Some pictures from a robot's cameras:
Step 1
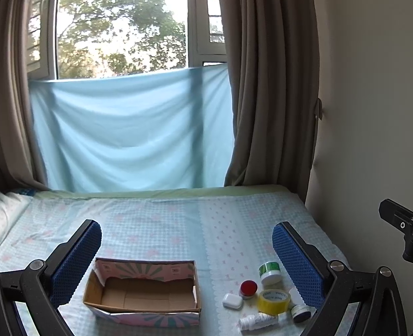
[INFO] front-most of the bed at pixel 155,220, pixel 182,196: The bed at pixel 155,220.
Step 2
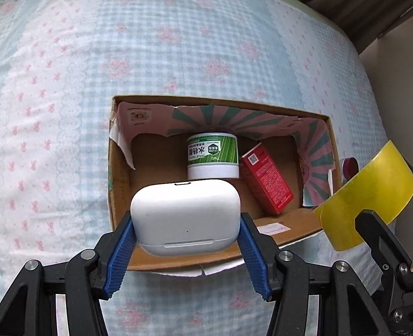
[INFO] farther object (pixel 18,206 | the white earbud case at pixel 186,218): Pixel 18,206.
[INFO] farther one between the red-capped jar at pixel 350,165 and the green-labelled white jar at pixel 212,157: The red-capped jar.
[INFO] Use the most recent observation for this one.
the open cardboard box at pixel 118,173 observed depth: 190 millimeters.
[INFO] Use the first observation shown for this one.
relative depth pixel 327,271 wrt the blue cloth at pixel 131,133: -1018 millimeters.
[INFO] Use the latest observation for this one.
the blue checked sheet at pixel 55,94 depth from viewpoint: 232 millimeters.
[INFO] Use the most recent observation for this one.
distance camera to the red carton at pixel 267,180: 282 millimeters.
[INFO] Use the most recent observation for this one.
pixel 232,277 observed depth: 276 millimeters.
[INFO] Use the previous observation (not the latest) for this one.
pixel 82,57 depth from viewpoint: 962 millimeters.
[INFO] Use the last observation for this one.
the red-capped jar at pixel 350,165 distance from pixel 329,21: 683 millimeters.
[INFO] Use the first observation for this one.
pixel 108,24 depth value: 909 millimeters.
